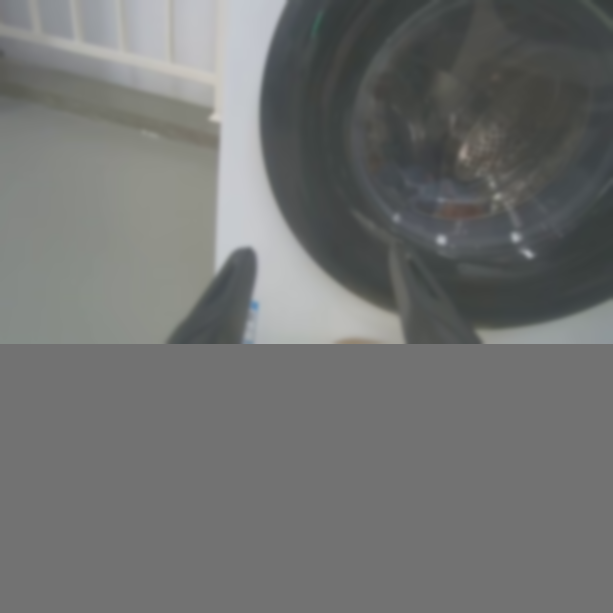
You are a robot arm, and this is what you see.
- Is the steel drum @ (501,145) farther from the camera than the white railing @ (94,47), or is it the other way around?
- the white railing
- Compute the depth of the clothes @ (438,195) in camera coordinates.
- 418 millimetres
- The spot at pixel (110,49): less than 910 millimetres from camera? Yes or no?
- no
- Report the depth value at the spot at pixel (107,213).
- 832 millimetres
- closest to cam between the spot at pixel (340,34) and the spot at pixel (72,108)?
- the spot at pixel (340,34)
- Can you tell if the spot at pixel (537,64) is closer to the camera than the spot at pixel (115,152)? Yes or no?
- yes
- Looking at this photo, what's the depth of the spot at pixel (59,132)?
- 1147 millimetres
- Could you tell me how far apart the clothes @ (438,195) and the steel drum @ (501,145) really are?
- 93 millimetres
